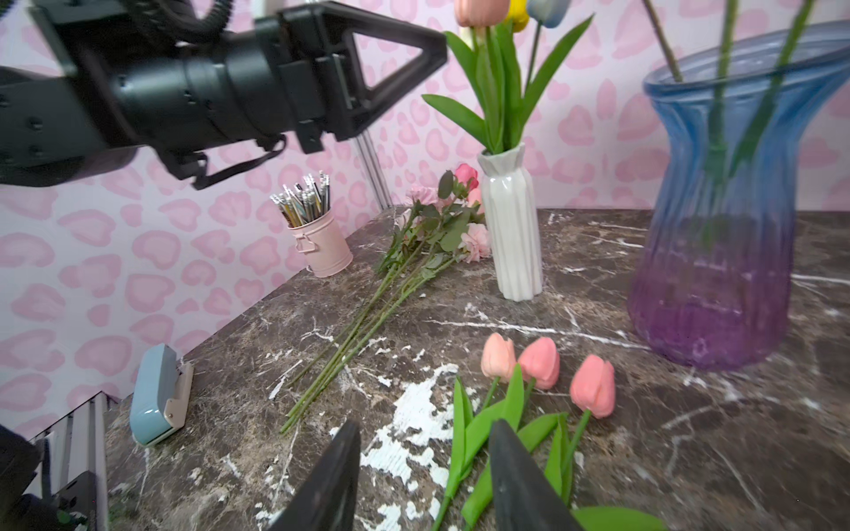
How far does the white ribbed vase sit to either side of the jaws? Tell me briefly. 101 millimetres to the right.
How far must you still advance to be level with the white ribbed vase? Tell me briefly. 265 millimetres along the approach axis.
